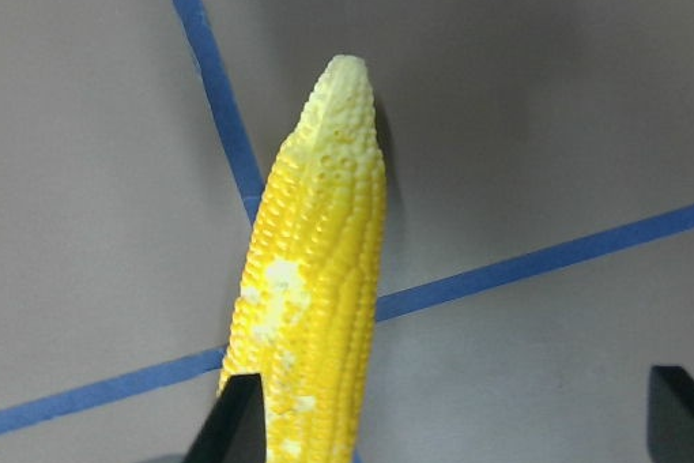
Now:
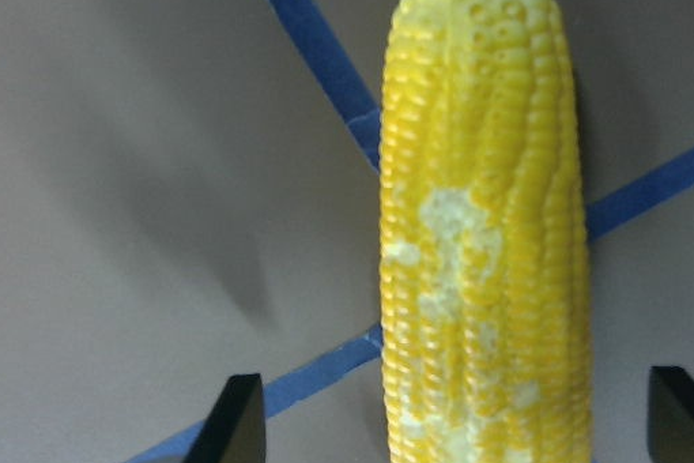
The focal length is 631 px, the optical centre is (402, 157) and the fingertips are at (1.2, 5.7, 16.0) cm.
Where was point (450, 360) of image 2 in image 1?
[262, 371]
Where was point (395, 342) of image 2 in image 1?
[232, 353]
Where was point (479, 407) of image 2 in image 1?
[272, 406]
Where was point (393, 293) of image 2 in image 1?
[238, 320]
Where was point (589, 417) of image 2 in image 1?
[351, 433]
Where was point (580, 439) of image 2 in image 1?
[338, 445]
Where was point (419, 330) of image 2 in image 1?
[248, 347]
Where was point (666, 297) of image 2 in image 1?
[435, 370]
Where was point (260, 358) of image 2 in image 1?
[140, 349]
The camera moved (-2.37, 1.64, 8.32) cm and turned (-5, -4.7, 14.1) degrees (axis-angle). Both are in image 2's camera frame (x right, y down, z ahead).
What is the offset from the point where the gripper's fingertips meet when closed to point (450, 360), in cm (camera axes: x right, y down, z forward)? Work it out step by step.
Match in image 1: (262, 371)
Lens distortion: small
With the camera's turn undone = (262, 371) rotated by (5, 4.7, -14.1) degrees = (365, 330)
Parallax in x = 365 − 450 = -85 px
Pixels from centre = 365 − 402 = -37 px
Depth = (focal length × move right − pixels from centre × move ahead) / parallax = (631 × (-2.37) − (-37) × 8.32) / (-85) = (-1495.47 − (-307.84)) / (-85) = -1187.63 / (-85) = 14.0 cm
Right of the camera = (x − centre x) × depth / focal length = (450 − 402) × 14.0 / 631 = 1.1 cm
Down from the camera = (y − centre y) × depth / focal length = (360 − 157) × 14.0 / 631 = 4.5 cm
Offset = (right, down, depth) − fingertips = (1.1, 4.5, 14.0) − (1.2, 5.7, 16.0) = (-0.1, -1.2, -2.0) cm
Between the fingers? maybe
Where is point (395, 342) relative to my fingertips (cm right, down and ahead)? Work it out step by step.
Match in image 1: (232, 353)
Lens distortion: small
With the camera's turn undone = (232, 353) rotated by (5, 4.7, -14.1) degrees = (333, 320)
Parallax in x = 333 − 395 = -62 px
Pixels from centre = 333 − 402 = -69 px
Depth = (focal length × move right − pixels from centre × move ahead) / parallax = (631 × (-2.37) − (-69) × 8.32) / (-62) = (-1495.47 − (-574.08)) / (-62) = -921.39 / (-62) = 14.9 cm
Right of the camera = (x − centre x) × depth / focal length = (395 − 402) × 14.9 / 631 = -0.2 cm
Down from the camera = (y − centre y) × depth / focal length = (342 − 157) × 14.9 / 631 = 4.4 cm
Offset = (right, down, depth) − fingertips = (-0.2, 4.4, 14.9) − (1.2, 5.7, 16.0) = (-1.4, -1.3, -1.1) cm
Between the fingers? maybe
